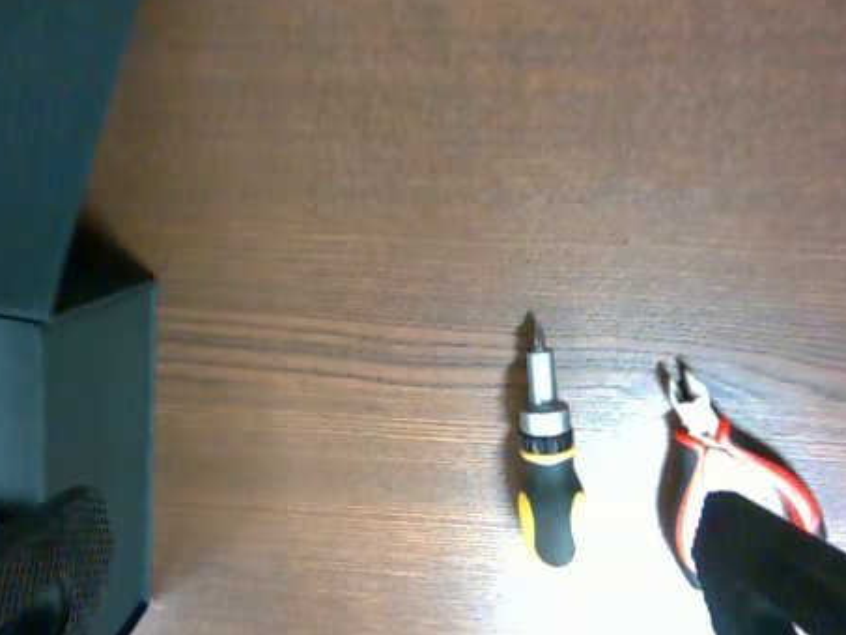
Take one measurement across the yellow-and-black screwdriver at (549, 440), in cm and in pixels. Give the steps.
True size ≈ 2.3 cm
Edges: (519, 440), (573, 441)
Size in the image = √((573 − 519)² + (441 − 440)²) = 54 px
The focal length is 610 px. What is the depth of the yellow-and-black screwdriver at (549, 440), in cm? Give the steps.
Distance from the camera = focal length × true size ÷ size in the image = 610 × 2.3 ÷ 54 = 26.0 cm
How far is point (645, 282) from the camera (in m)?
0.269
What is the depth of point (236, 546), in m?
0.310
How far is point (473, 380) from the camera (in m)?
0.283
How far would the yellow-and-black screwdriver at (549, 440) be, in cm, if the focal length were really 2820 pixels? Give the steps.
Distance from the camera = focal length × true size ÷ size in the image = 2820 × 2.3 ÷ 54 = 120.1 cm
